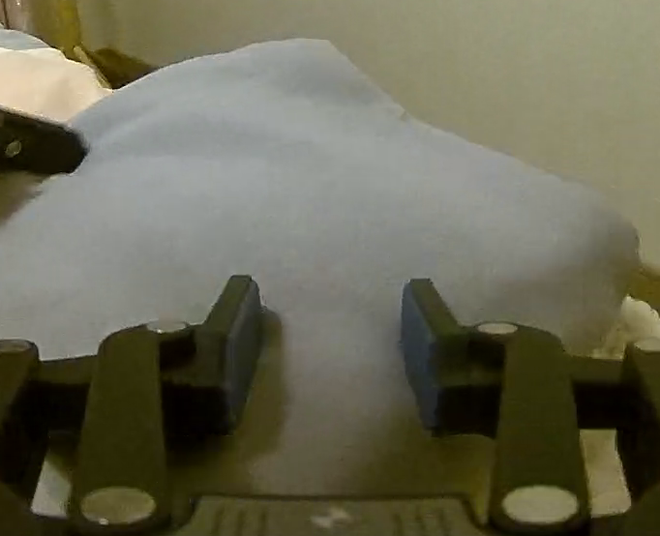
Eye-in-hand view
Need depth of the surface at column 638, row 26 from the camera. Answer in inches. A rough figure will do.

Approximately 41 inches

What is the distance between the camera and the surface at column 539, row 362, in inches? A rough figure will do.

Approximately 3 inches

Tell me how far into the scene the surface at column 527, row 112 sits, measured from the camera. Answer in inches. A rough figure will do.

Approximately 50 inches

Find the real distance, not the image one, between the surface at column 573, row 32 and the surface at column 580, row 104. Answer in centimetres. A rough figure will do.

Approximately 13 centimetres

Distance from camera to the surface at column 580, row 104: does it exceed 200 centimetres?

No

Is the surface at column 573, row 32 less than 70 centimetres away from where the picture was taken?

No

